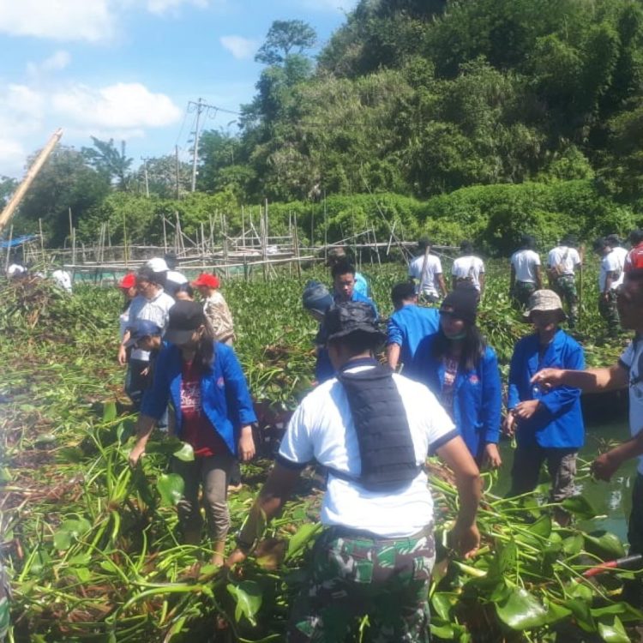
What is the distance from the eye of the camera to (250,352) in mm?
7875

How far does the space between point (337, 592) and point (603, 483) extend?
16.5 ft

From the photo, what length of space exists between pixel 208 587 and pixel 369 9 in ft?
166

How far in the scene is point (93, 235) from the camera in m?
42.0

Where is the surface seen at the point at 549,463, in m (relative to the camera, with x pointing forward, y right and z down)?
(4.76, 1.35, 0.84)

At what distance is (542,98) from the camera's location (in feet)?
119

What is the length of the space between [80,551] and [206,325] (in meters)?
1.26

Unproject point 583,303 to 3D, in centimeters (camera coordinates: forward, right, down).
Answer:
(1247, 408, -29)

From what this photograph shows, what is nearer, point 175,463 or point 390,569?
point 390,569

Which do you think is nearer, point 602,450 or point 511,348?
point 602,450

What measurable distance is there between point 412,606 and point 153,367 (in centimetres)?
420

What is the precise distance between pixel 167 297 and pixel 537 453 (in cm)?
352

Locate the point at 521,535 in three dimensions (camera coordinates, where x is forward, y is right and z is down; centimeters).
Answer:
(356, 89, 95)

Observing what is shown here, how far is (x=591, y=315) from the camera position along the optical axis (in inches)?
475

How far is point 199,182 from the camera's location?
56250mm

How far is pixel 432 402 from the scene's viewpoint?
2746mm

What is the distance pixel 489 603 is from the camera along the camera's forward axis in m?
3.20

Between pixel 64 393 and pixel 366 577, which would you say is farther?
pixel 64 393

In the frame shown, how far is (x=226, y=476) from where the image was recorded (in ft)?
14.3

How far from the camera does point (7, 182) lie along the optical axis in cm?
5328

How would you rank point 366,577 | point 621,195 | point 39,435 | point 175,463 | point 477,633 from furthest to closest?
point 621,195 > point 39,435 > point 175,463 > point 477,633 > point 366,577

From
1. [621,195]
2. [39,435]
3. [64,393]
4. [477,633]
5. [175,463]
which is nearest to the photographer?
[477,633]

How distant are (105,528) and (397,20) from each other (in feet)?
151
